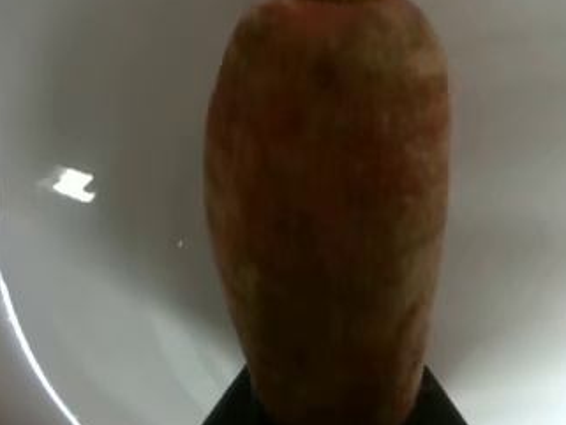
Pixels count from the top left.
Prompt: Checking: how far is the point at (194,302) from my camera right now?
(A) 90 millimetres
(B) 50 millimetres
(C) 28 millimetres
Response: A

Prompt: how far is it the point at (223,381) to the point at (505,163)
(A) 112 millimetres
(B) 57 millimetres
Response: B

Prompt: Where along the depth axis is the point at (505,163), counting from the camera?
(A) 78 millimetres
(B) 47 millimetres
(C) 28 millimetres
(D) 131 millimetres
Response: A

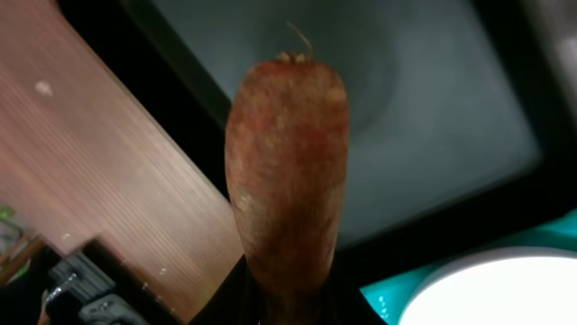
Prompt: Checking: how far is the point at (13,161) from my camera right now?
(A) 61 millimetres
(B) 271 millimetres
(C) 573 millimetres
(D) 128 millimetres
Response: B

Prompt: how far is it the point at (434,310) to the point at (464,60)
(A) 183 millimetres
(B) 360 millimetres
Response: A

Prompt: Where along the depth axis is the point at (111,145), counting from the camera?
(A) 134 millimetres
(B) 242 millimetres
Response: B

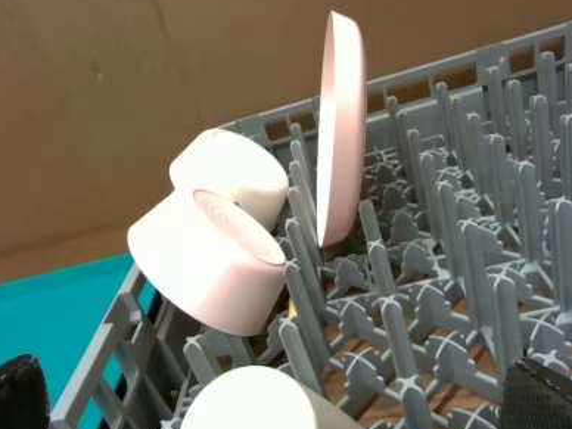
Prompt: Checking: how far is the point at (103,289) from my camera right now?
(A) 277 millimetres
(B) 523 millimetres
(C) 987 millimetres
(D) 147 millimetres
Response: B

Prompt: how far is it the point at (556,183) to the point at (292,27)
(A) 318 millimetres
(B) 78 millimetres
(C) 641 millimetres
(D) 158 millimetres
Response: A

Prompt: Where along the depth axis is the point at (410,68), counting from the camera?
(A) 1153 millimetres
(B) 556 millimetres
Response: B

